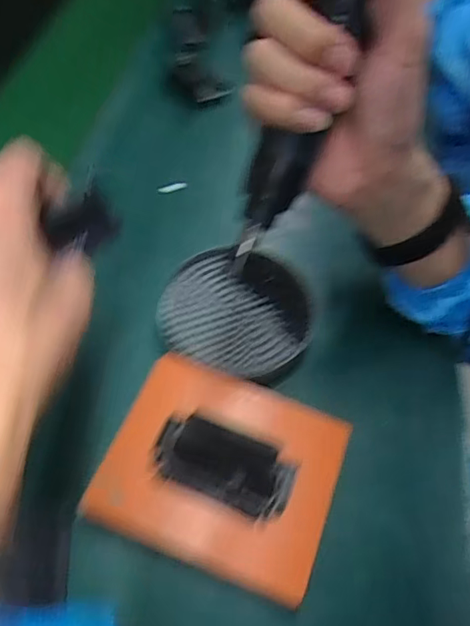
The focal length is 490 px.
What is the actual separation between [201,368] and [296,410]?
2.82 inches

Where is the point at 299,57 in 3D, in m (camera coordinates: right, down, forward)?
(0.029, -0.116, 0.224)

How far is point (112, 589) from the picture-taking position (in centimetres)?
27.8

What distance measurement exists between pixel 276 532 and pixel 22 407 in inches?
7.20

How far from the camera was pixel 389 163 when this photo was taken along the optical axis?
261 millimetres

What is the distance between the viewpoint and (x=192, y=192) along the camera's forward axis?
0.465m

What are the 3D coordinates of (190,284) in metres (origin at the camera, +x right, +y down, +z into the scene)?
(-0.035, -0.022, 0.390)

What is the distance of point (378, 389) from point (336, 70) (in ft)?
0.730

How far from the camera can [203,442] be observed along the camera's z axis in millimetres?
321

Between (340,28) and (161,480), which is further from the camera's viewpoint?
(161,480)

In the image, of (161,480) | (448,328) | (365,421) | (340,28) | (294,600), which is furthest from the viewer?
(448,328)

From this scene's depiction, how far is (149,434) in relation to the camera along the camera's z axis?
31.5cm

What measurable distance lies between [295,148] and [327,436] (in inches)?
7.20

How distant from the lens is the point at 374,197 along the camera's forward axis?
27.9cm

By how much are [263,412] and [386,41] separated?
0.725 ft

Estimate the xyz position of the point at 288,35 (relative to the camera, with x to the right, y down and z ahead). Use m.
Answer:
(0.023, -0.121, 0.215)

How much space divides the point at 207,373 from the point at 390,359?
144mm

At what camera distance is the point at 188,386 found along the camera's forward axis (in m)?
0.335

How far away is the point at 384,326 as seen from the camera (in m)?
0.397

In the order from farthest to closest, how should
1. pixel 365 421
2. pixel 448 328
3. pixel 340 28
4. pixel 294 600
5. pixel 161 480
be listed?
pixel 448 328, pixel 365 421, pixel 161 480, pixel 294 600, pixel 340 28

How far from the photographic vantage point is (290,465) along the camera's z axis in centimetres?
31.4

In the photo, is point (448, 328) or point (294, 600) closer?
point (294, 600)

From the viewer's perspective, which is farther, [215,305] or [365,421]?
[215,305]
